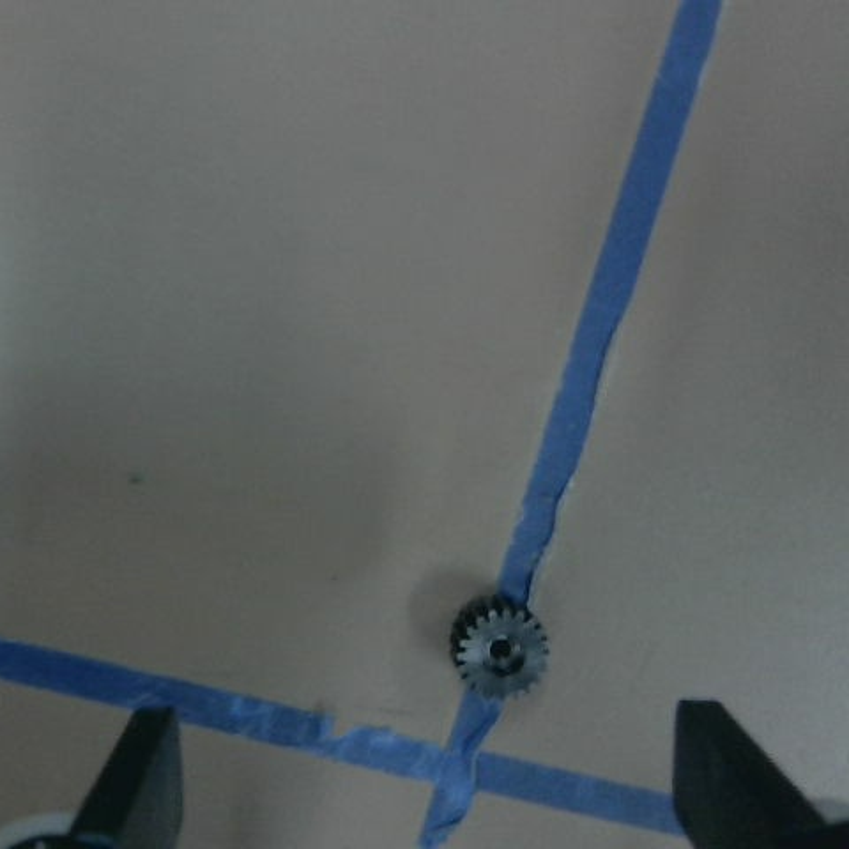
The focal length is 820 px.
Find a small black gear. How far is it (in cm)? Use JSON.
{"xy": [501, 650], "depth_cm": 18.9}
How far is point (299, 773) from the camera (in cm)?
19.8
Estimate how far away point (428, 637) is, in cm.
19.5
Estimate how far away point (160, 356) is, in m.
0.18
